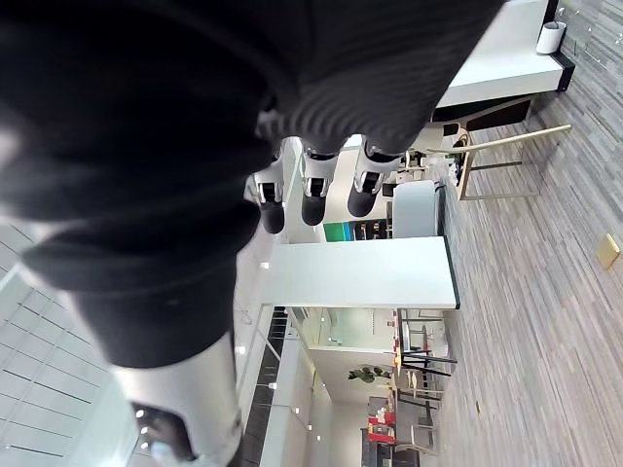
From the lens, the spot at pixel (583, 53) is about 1.11 meters away.
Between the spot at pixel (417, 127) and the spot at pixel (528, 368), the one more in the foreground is the spot at pixel (417, 127).
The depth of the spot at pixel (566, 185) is 1.27 meters.
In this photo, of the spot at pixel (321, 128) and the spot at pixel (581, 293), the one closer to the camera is the spot at pixel (321, 128).
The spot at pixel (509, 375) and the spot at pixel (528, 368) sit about 0.24 meters from each other.
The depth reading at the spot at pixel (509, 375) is 1.81 meters.
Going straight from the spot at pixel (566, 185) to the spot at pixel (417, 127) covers 1.63 meters.
